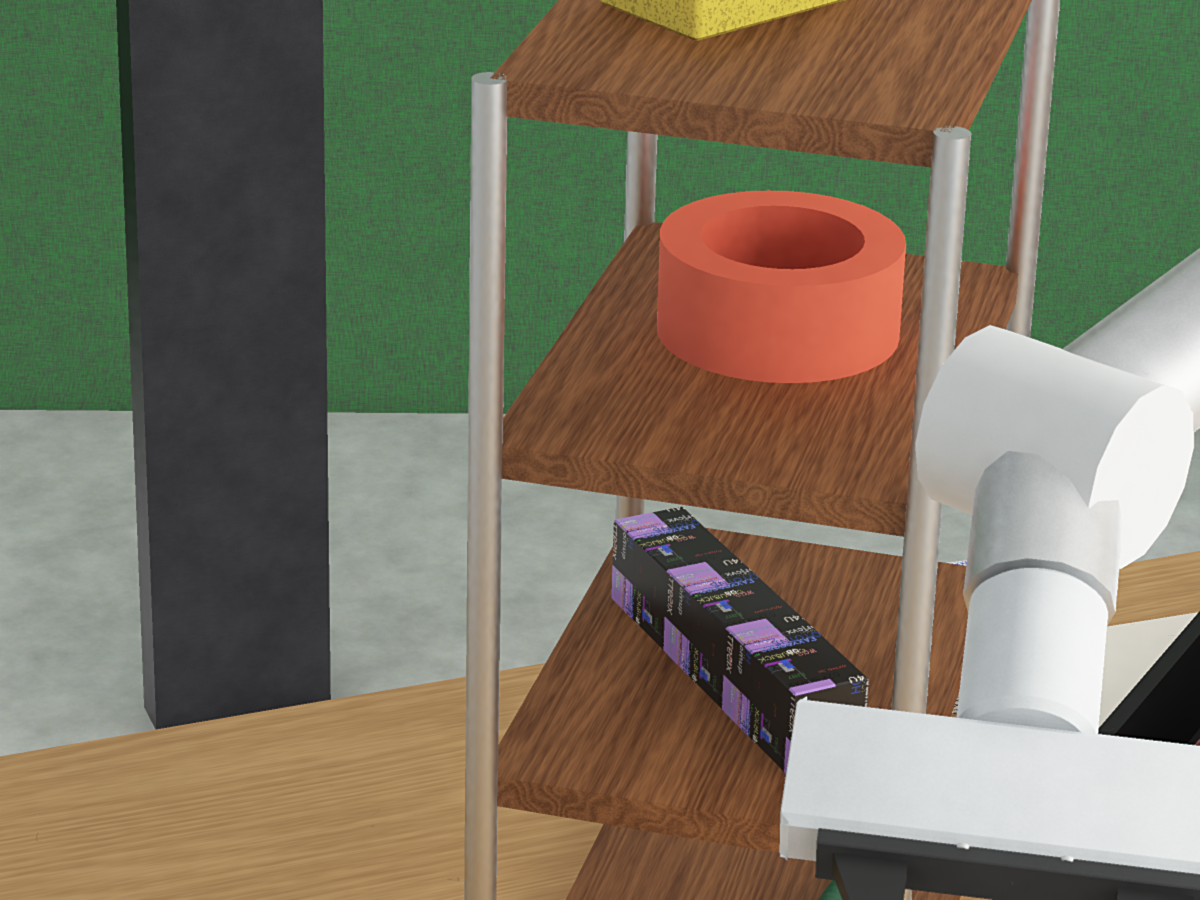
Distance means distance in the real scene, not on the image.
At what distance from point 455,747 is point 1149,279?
254.3 cm

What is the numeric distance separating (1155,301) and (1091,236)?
10.159ft

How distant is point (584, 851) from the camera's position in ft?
6.005

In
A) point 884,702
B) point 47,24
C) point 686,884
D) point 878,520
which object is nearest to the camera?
point 878,520

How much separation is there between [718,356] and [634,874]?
359mm

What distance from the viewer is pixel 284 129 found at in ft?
11.121

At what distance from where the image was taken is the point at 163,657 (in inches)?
141.65

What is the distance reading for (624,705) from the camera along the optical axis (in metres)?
1.609

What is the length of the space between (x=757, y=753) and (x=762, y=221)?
0.251 m

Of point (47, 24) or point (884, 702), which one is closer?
point (884, 702)

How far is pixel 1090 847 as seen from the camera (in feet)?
3.627

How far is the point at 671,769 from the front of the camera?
5.113ft

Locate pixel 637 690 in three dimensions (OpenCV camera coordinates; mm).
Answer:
(18, 115, 1622)

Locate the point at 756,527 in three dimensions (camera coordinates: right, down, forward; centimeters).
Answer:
(18.9, 9.4, 410.0)

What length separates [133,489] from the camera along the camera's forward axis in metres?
4.149

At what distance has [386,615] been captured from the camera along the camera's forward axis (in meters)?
3.882

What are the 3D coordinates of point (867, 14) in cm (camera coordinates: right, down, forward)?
(11.7, -19.1, 148.7)

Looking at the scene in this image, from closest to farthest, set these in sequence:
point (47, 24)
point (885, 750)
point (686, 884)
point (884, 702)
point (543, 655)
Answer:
point (885, 750) → point (884, 702) → point (686, 884) → point (543, 655) → point (47, 24)

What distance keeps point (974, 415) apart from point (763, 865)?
63.5cm

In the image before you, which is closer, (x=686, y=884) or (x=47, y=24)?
(x=686, y=884)

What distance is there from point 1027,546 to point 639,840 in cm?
68.3

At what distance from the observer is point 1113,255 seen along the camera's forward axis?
4.296 m
